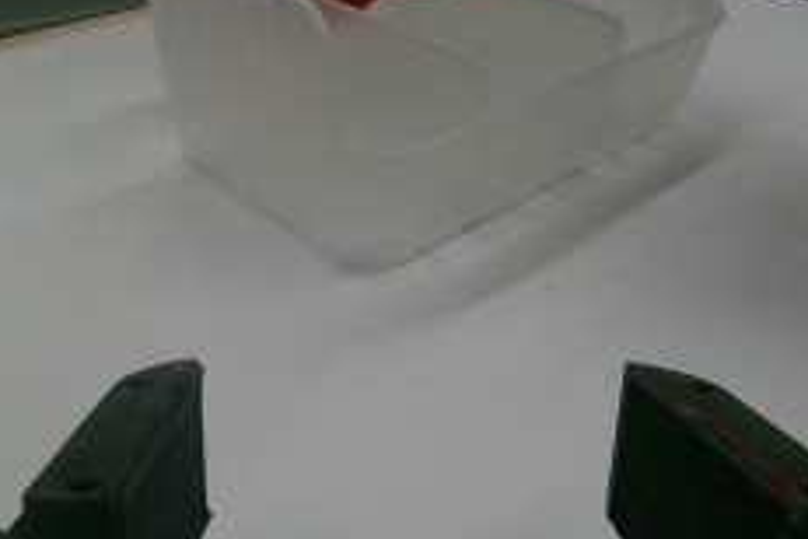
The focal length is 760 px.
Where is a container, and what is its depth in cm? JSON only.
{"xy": [390, 117], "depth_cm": 29.4}
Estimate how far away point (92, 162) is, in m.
0.328
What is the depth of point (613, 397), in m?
0.232
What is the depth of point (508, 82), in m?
0.337
